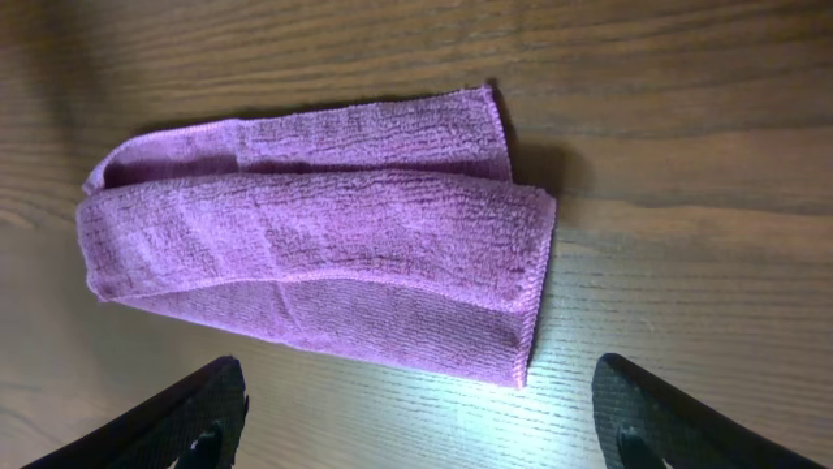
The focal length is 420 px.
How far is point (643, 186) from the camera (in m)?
0.162
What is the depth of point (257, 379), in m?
0.292
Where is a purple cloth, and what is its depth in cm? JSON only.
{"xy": [331, 232], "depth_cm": 20.2}
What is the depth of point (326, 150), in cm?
20.3
